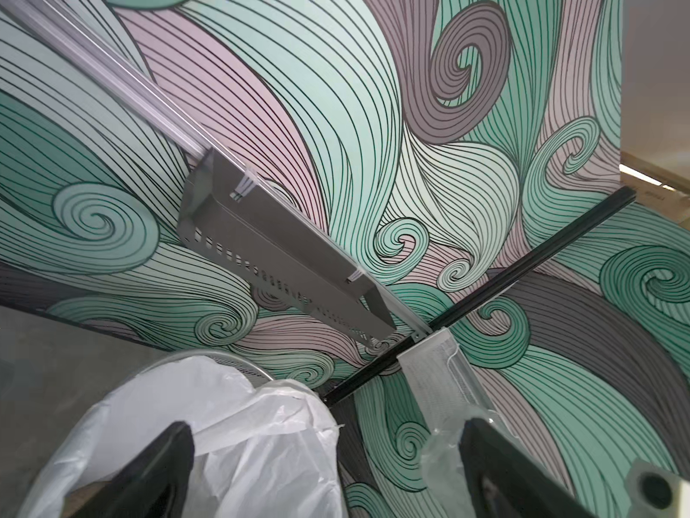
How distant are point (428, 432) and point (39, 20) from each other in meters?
0.958

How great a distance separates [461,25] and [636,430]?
0.735 meters

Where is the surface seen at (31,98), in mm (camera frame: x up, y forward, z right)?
(169, 306, -352)

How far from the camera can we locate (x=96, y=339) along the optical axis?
18.82 inches

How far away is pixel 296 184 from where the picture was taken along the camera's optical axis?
473 mm

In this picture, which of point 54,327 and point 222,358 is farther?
point 54,327

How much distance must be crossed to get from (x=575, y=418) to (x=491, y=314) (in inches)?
10.20

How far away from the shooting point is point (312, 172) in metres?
0.469

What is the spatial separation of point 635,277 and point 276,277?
790mm

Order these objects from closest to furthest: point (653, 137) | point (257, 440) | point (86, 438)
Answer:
point (86, 438), point (257, 440), point (653, 137)

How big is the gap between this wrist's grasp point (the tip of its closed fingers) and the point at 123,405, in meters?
0.218

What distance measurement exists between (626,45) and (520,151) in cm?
20.2

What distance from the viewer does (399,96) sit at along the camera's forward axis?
0.440 m

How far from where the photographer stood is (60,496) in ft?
0.492

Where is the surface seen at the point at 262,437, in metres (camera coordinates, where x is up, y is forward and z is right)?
(-0.202, 0.340, -0.100)

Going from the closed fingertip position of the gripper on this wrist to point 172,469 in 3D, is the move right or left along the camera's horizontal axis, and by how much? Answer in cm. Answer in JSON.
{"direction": "left", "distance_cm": 4.2}

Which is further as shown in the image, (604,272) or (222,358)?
(604,272)

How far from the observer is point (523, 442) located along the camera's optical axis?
2.139 feet

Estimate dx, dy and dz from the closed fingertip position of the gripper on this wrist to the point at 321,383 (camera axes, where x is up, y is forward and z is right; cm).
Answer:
(-31.4, 81.0, -7.1)

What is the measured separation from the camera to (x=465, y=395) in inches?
26.00

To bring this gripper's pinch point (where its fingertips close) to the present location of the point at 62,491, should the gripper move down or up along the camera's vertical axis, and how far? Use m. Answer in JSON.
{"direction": "down", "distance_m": 0.071}

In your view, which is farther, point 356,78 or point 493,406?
point 493,406

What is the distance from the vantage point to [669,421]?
55.9cm

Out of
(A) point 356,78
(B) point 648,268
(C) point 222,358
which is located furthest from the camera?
(B) point 648,268

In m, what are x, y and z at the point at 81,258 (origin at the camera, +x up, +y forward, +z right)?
(0.001, 0.428, -0.413)

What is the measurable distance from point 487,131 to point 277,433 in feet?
1.808

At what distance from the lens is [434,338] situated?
75.5 centimetres
